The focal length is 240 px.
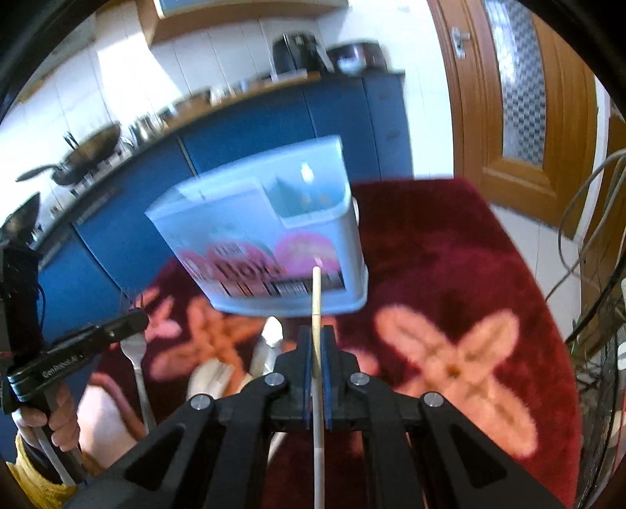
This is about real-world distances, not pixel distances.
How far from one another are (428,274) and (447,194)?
0.187 m

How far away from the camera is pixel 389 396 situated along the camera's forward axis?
0.208ft

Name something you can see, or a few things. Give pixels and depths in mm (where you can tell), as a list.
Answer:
- wooden chopstick (317, 298)
- fork (135, 352): 163 mm

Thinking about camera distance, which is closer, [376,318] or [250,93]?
[376,318]

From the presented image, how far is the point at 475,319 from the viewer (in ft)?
0.586

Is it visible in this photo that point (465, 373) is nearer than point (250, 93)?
Yes

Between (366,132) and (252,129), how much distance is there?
61.0cm

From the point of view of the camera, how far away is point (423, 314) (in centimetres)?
20.1

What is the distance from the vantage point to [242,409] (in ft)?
0.191

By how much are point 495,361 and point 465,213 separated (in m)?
0.224

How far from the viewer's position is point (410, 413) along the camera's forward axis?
0.060 metres

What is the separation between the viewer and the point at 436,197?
333mm

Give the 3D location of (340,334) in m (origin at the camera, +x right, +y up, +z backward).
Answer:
(0.024, -0.056, -0.210)

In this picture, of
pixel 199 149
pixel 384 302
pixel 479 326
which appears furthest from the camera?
pixel 199 149

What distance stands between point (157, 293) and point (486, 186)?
159.0 cm

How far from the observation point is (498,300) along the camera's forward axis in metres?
0.183

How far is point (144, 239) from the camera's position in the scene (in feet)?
1.823

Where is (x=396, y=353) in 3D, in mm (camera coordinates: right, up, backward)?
(68, -66, -180)
